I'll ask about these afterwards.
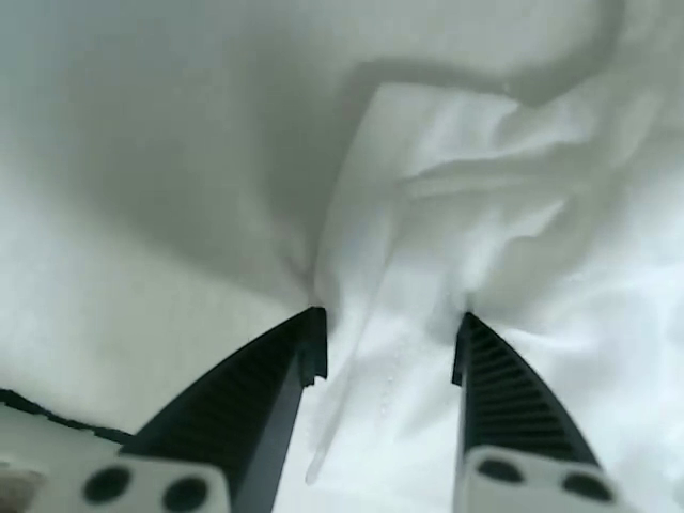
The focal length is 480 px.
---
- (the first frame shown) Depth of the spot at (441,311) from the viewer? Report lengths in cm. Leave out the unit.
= 12.5
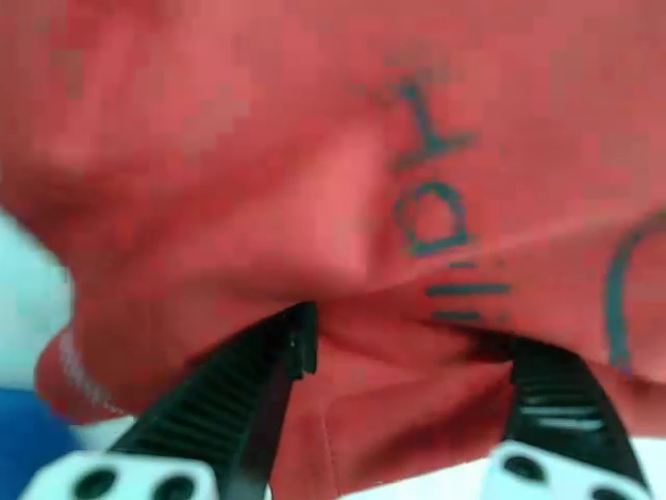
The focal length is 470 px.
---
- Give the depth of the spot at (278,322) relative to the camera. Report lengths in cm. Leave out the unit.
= 11.7
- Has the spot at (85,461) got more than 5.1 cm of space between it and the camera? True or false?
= True
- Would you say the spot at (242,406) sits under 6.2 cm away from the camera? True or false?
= False
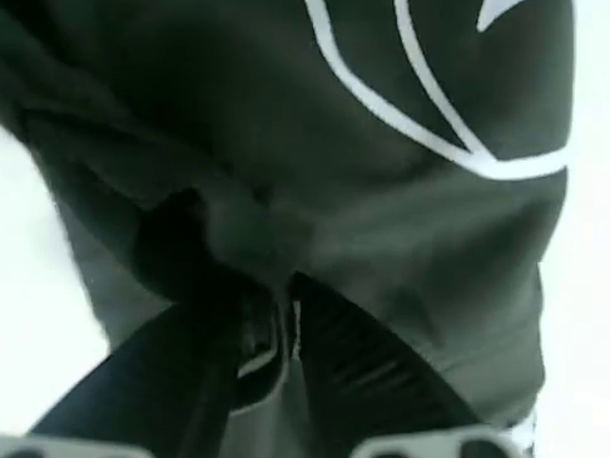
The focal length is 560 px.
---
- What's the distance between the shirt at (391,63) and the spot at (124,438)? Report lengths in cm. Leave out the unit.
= 9.1
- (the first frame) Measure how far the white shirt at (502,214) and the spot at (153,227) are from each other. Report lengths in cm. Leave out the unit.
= 8.3
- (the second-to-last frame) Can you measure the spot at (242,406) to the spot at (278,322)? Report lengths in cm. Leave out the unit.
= 2.8
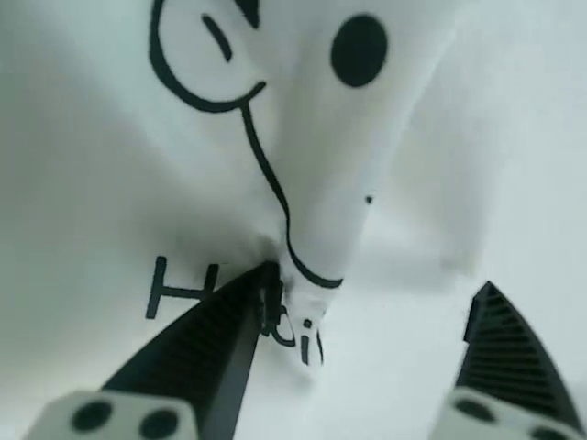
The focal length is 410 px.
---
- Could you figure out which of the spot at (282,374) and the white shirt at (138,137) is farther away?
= spot at (282,374)
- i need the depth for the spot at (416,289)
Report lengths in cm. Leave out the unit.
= 12.9
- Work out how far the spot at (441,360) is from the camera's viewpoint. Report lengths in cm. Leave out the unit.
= 14.0
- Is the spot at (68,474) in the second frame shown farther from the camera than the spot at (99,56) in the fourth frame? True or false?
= False
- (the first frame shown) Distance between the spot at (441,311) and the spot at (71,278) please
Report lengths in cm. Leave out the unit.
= 9.8
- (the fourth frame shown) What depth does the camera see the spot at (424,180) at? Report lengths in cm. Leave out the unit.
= 11.5
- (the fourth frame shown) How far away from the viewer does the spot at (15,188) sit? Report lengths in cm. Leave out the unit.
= 11.7
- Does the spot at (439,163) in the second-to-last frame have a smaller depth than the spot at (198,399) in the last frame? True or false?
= False
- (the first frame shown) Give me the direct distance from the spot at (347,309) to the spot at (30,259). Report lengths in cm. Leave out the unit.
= 8.3
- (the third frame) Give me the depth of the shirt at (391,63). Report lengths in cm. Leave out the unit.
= 12.5
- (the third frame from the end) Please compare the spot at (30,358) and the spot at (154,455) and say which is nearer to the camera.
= spot at (154,455)
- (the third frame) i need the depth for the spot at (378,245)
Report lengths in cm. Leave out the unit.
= 14.4
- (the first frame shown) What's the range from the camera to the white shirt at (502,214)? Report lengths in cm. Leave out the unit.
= 11.2
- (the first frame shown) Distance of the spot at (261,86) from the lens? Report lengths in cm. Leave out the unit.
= 9.8
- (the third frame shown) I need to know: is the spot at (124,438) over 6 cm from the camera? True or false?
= True
